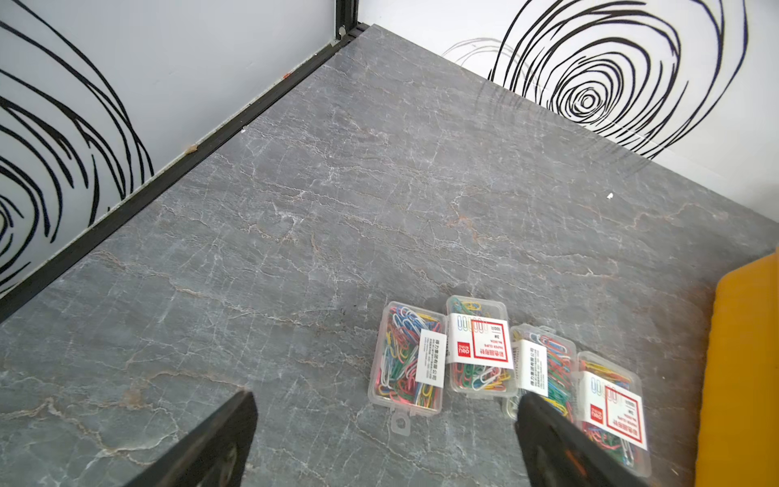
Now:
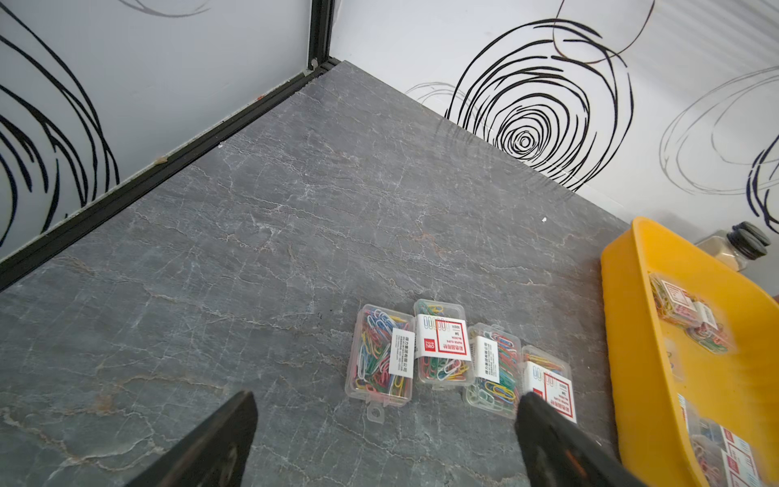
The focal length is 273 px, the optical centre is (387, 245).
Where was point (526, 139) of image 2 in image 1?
[589, 98]
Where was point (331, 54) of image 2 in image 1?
[359, 18]
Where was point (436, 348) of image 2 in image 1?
[471, 354]
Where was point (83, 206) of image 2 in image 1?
[123, 199]
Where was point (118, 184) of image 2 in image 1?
[153, 175]
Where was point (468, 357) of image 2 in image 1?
[509, 364]
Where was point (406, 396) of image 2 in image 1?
[435, 407]
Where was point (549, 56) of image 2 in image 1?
out of view
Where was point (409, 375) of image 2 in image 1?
[439, 384]
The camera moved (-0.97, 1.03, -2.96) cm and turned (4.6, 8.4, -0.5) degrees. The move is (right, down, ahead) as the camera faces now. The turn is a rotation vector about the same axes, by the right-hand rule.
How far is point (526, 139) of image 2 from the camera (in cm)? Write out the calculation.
Match in image 1: (589, 98)
Lens distortion: small, but non-square pixels can throw off triangulation
Estimated depth ~ 53.7 cm
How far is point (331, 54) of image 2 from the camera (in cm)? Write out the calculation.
Match in image 1: (359, 18)
Lens distortion: small, but non-square pixels can throw off triangulation
Estimated depth ~ 55.3 cm
